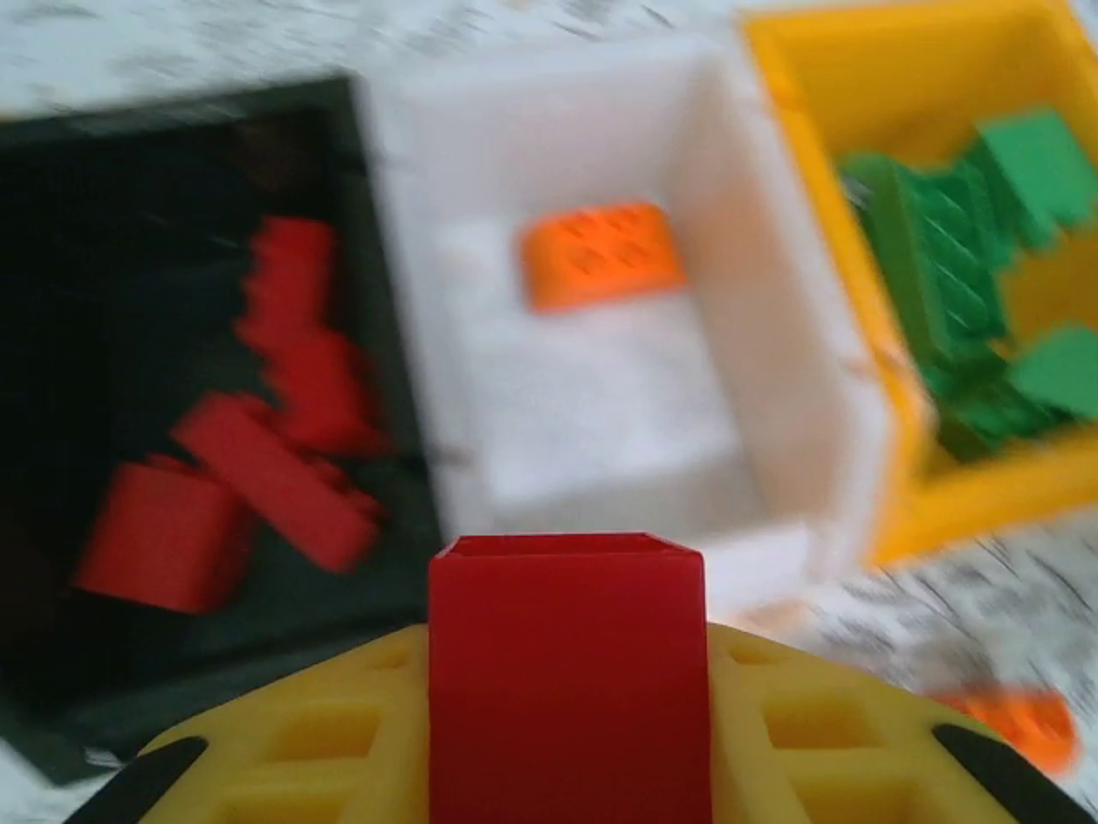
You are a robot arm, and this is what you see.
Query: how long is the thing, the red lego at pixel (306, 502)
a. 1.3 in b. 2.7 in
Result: b. 2.7 in
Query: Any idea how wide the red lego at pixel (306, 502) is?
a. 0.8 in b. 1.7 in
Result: a. 0.8 in
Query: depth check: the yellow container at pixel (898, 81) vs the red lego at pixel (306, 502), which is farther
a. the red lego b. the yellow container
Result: b. the yellow container
